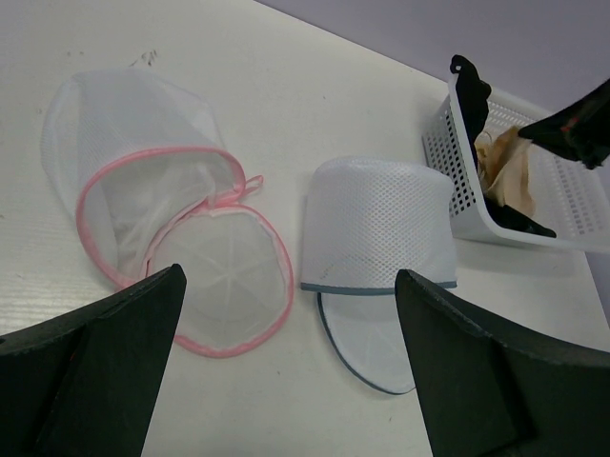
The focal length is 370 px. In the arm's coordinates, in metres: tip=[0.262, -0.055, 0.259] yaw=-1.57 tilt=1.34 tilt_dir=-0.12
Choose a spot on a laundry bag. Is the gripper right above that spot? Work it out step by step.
Laundry bag: pixel (162, 205)
Going straight down, the gripper lands at: (177, 344)
Error right in the image: about -0.038 m
Error up in the image: about 0.123 m
Image right, in the arm's axes = (cos(yaw), sin(yaw)) = (cos(-1.57), sin(-1.57)) = (0.001, -1.000)
Image up, in the arm's axes = (-sin(yaw), cos(yaw)) = (1.000, 0.001)
Move = error right * image right + error up * image up = -0.038 * (0.001, -1.000) + 0.123 * (1.000, 0.001) = (0.123, 0.038) m
New position = tip + move = (0.262, -0.055) + (0.123, 0.038) = (0.385, -0.017) m
Distance to move = sqrt(0.123^2 + 0.038^2) = 0.129 m
Lined up (within 0.02 m)? 0.129 >= 0.02, so no
